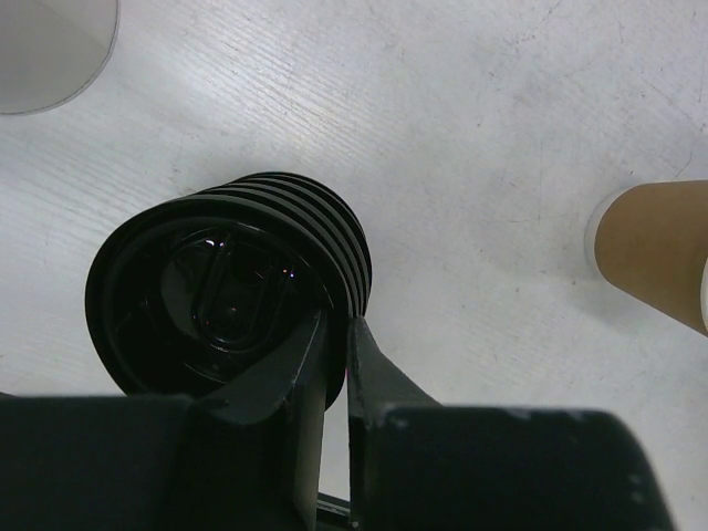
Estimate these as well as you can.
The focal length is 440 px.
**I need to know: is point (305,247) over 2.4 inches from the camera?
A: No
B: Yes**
B: Yes

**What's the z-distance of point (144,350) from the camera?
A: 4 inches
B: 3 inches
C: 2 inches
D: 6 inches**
D: 6 inches

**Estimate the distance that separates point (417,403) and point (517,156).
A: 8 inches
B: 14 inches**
A: 8 inches

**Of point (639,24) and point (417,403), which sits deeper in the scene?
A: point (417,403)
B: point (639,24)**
B: point (639,24)

